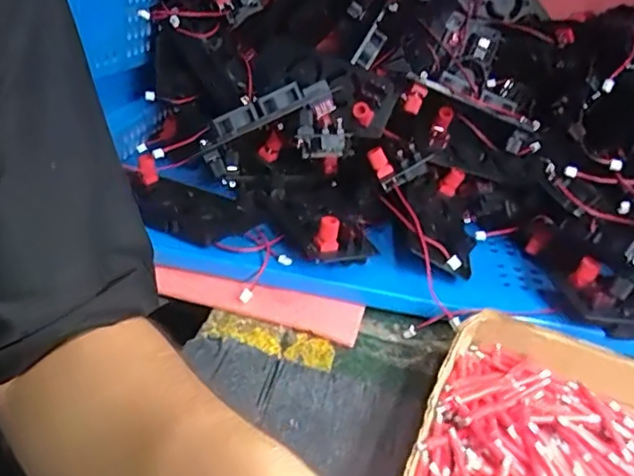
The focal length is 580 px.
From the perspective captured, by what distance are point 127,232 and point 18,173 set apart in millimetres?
79

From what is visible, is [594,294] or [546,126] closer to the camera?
[594,294]

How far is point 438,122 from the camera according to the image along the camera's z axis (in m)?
0.562

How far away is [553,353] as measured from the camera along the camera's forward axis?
406 millimetres

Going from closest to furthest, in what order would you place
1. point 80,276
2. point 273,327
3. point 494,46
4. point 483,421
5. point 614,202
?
1. point 80,276
2. point 483,421
3. point 273,327
4. point 614,202
5. point 494,46

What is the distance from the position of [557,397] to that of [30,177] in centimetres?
32.2

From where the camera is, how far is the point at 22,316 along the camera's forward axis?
269 millimetres

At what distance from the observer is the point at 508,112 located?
548mm

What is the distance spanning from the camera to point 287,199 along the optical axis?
518mm

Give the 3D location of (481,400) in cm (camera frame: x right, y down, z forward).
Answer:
(9.6, 9.5, 34.8)

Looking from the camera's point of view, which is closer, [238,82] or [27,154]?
[27,154]

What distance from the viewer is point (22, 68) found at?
240 mm

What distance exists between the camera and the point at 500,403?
1.128 feet

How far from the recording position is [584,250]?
46.4 centimetres

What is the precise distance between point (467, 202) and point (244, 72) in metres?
0.244

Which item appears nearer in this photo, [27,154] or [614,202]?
[27,154]

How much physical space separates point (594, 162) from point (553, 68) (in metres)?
0.109

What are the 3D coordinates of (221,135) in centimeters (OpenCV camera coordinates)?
(-8.0, -8.5, 48.3)

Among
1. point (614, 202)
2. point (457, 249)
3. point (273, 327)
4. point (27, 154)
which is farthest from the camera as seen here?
point (614, 202)

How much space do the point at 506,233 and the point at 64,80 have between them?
0.417 metres

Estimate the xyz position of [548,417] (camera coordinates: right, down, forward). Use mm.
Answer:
(132, 103, 344)

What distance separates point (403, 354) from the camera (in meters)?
0.424

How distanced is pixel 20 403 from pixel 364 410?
0.203 m
